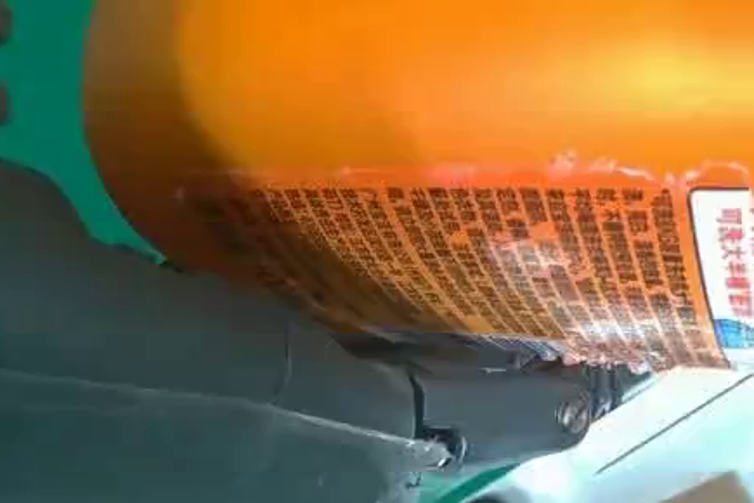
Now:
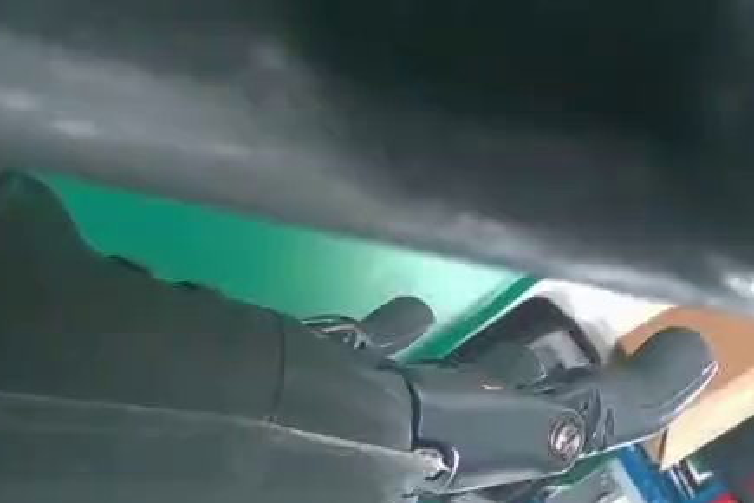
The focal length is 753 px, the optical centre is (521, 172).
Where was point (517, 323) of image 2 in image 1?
out of view
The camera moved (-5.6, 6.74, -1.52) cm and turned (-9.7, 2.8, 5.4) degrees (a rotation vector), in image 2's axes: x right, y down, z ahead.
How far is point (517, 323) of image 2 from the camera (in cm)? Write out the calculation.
Match in image 1: out of view, so can't triangulate
Estimated depth: about 74.8 cm
